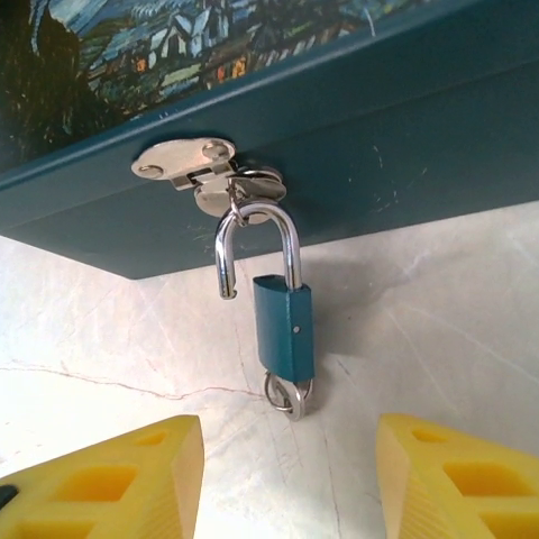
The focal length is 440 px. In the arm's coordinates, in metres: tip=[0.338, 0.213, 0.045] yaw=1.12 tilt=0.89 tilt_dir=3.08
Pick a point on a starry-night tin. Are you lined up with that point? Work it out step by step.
Starry-night tin: pixel (399, 101)
Where the gripper would land, going straight down: (341, 435)
Offset right in the picture ≈ 0.034 m
Offset up in the picture ≈ 0.054 m
Picture right, in the arm's axes = (cos(yaw), sin(yaw)) = (cos(1.12), sin(1.12)) = (0.436, 0.900)
Picture up, in the arm's axes = (-sin(yaw), cos(yaw)) = (-0.900, 0.436)
Move = offset right * picture right + offset up * picture up = 0.034 * (0.436, 0.900) + 0.054 * (-0.900, 0.436) = (-0.034, 0.054) m
Goal = tip + move = (0.338, 0.213) + (-0.034, 0.054) = (0.304, 0.267) m
Length of the move = sqrt((-0.034)^2 + 0.054^2) = 0.064 m
Lined up (within 0.02 m)? 0.064 >= 0.02, so no
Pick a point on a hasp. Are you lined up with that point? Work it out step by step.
Hasp: pixel (188, 161)
Where the gripper would land, going straight down: (341, 435)
Offset right in the picture ≈ -0.007 m
Offset up in the picture ≈ 0.052 m
Picture right, in the arm's axes = (cos(yaw), sin(yaw)) = (cos(1.12), sin(1.12)) = (0.436, 0.900)
Picture up, in the arm's axes = (-sin(yaw), cos(yaw)) = (-0.900, 0.436)
Move = offset right * picture right + offset up * picture up = -0.007 * (0.436, 0.900) + 0.052 * (-0.900, 0.436) = (-0.050, 0.016) m
Goal = tip + move = (0.338, 0.213) + (-0.050, 0.016) = (0.288, 0.229) m
Length of the move = sqrt((-0.050)^2 + 0.016^2) = 0.052 m
Lined up (within 0.02 m)? 0.052 >= 0.02, so no
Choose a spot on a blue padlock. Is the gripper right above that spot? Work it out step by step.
Blue padlock: pixel (284, 326)
Where the gripper would land, going straight down: (341, 435)
Offset right in the picture ≈ -0.005 m
Offset up in the picture ≈ 0.027 m
Picture right, in the arm's axes = (cos(yaw), sin(yaw)) = (cos(1.12), sin(1.12)) = (0.436, 0.900)
Picture up, in the arm's axes = (-sin(yaw), cos(yaw)) = (-0.900, 0.436)
Move = offset right * picture right + offset up * picture up = -0.005 * (0.436, 0.900) + 0.027 * (-0.900, 0.436) = (-0.026, 0.007) m
Goal = tip + move = (0.338, 0.213) + (-0.026, 0.007) = (0.312, 0.220) m
Length of the move = sqrt((-0.026)^2 + 0.007^2) = 0.027 m
Lined up (within 0.02 m)? 0.027 >= 0.02, so no
